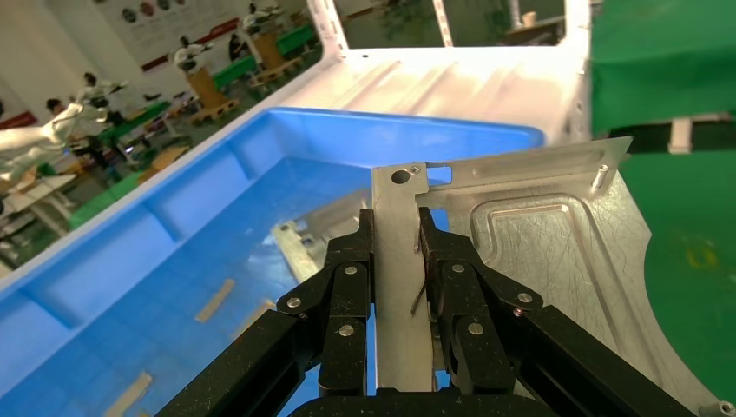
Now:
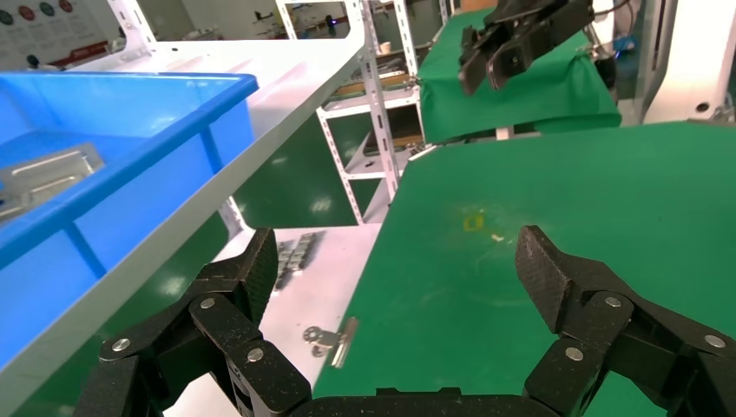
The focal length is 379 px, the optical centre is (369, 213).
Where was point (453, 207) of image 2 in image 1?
[670, 234]
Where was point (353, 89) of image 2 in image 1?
hidden
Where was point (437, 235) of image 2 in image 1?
[655, 268]
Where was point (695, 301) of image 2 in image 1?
out of view
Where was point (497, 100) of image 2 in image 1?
[687, 87]
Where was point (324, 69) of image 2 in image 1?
[550, 90]
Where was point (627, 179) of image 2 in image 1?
out of view
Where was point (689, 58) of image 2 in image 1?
out of view
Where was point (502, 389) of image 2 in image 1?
out of view
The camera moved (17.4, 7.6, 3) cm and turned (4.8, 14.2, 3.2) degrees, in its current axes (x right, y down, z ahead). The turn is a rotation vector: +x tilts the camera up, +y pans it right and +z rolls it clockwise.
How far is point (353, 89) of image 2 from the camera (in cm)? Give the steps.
Same point in image 1: hidden, so can't triangulate
Estimated depth: about 167.5 cm
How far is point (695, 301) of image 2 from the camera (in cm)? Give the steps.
Same point in image 1: out of view, so can't triangulate
Estimated depth: about 40.6 cm
